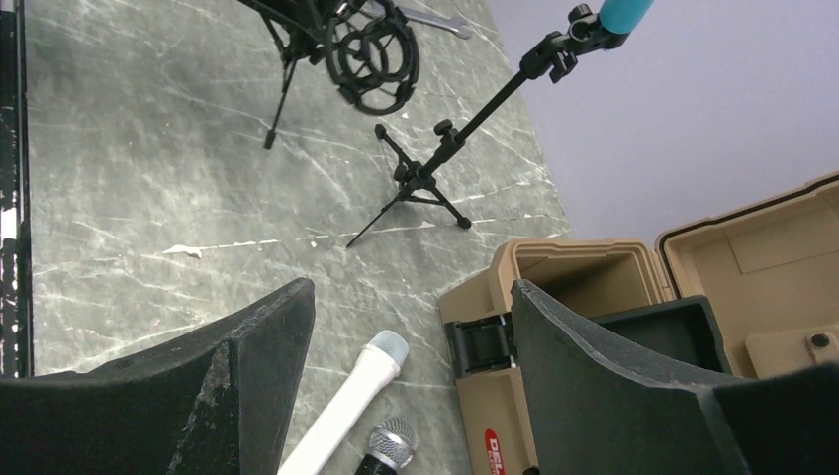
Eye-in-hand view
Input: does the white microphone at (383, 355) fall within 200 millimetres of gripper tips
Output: No.
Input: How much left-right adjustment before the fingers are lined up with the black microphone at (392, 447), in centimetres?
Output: 2.9 centimetres to the left, roughly.
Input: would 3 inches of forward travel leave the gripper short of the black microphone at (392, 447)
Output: No.
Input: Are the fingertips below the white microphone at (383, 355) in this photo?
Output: No.
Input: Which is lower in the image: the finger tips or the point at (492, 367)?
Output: In the image, the point at (492, 367) appears lower than the finger tips.
